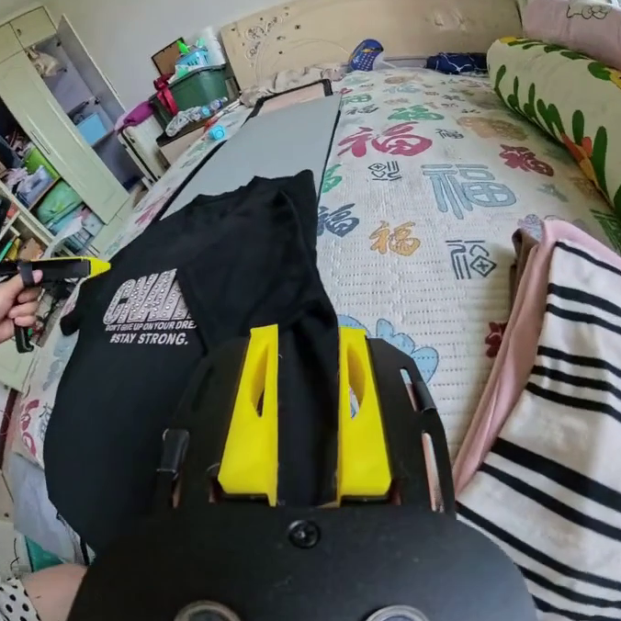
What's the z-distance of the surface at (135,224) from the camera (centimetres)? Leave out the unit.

65.4

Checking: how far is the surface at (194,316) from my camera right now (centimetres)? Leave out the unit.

31.0

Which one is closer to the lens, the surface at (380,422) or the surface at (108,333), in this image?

surface at (380,422)

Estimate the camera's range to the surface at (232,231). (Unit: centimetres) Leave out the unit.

39.3

